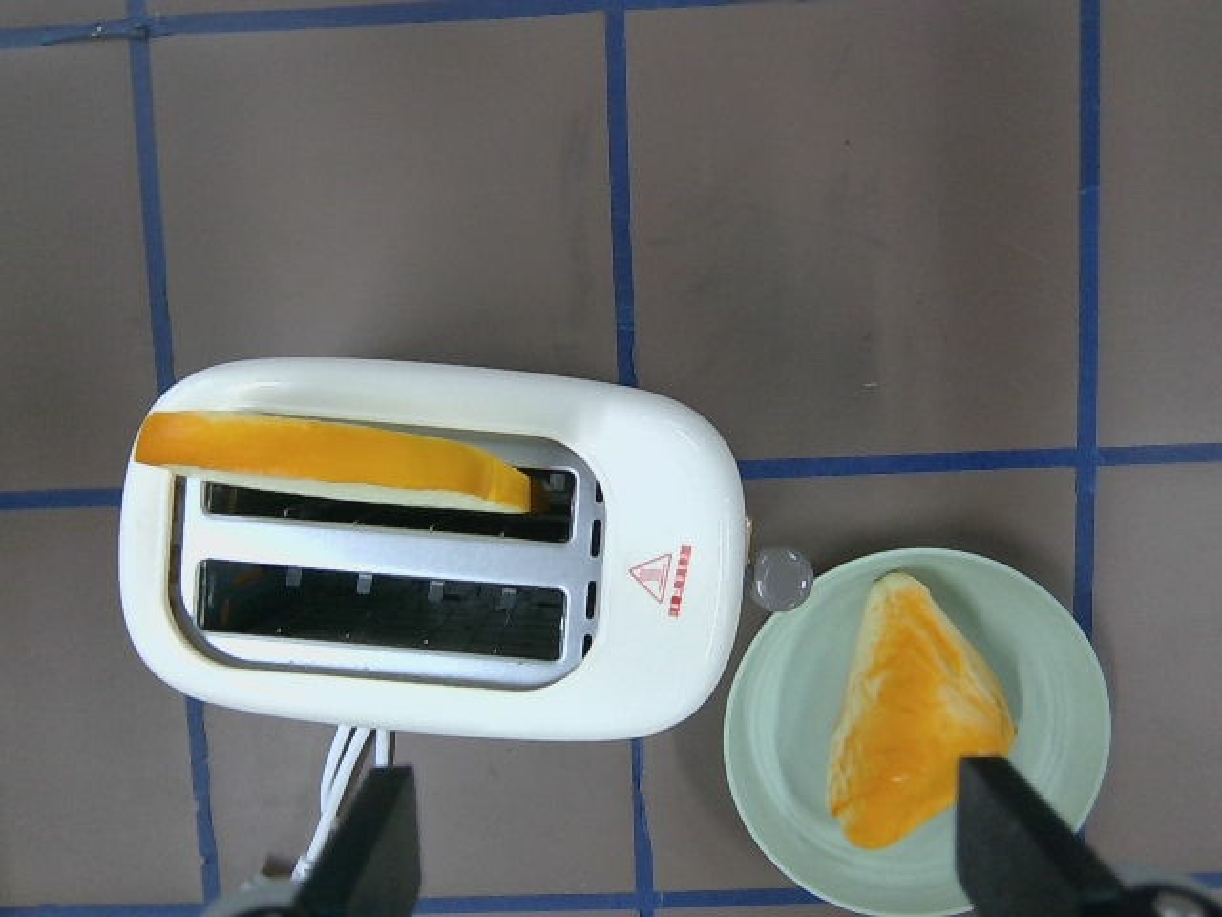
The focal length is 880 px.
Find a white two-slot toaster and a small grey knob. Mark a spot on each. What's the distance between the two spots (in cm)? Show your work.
White two-slot toaster: at (575, 619), depth ≈ 30.8 cm
Small grey knob: at (778, 574), depth ≈ 31.9 cm
Offset in the image plane ≈ 7.4 cm
Depth offset = 31.9 − 30.8 = 1.1 cm
Straight-line distance = √(offset in the image plane² + depth offset²) = √(7.4² + 1.1²) = 7.5 cm
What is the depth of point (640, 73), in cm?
44.4
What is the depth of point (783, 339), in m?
0.458
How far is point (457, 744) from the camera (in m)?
0.483
